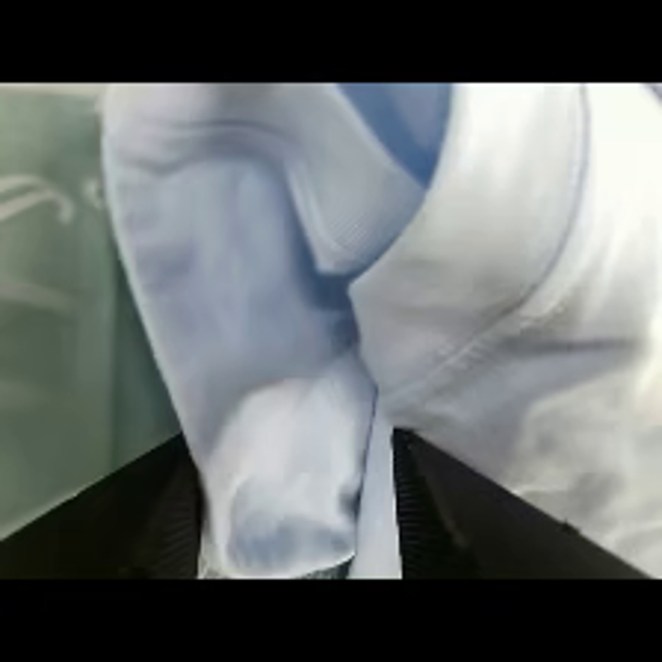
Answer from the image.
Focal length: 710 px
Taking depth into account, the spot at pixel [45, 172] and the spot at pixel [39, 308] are 25 millimeters apart.
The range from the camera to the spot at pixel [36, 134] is 127 millimeters.
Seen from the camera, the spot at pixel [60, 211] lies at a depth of 132 millimeters.
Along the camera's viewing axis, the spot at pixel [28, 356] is 134 millimeters out.
